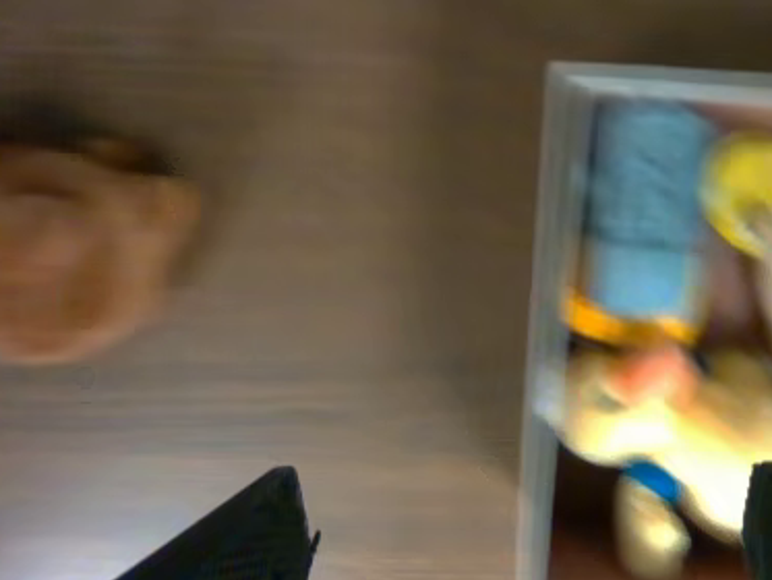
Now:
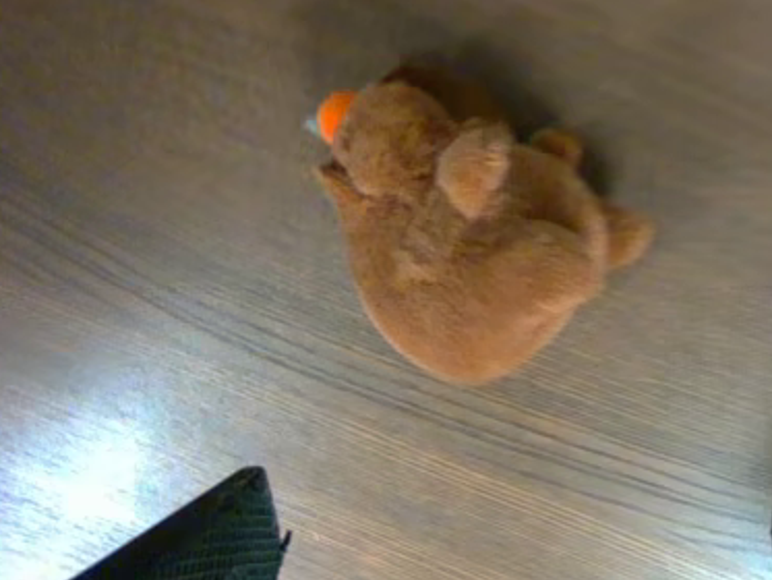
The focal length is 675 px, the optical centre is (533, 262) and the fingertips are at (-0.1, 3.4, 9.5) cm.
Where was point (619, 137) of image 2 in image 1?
[165, 130]
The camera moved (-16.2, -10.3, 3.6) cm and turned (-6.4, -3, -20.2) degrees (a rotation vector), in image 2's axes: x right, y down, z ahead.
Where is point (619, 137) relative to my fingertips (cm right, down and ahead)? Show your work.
In image 1: (165, 130)
Lens distortion: small
Corrected for the turn = (165, 130) rotated by (6.4, 3, 20.2) degrees = (277, -61)
Disparity in x = 277 - 619 = -342 px
Pixels from centre = 277 - 533 = -256 px
Depth = (focal length * move right - pixels from centre * move ahead) / disparity = (675 * (-16.2) - (-256) * 3.6) / (-342) = (-10935 - (-921.6)) / (-342) = -10013.4 / (-342) = 29.3 cm
Right of the camera = (x - centre x) * depth / focal length = (619 - 533) * 29.3 / 675 = 3.7 cm
Down from the camera = (y - centre y) * depth / focal length = (137 - 262) * 29.3 / 675 = -5.4 cm
From the fingertips = (right, down, depth) - fingertips = (3.7, -5.4, 29.3) - (-0.1, 3.4, 9.5) = (3.8, -8.8, 19.8) cm
If I closed now, would that point be between the fingertips? no
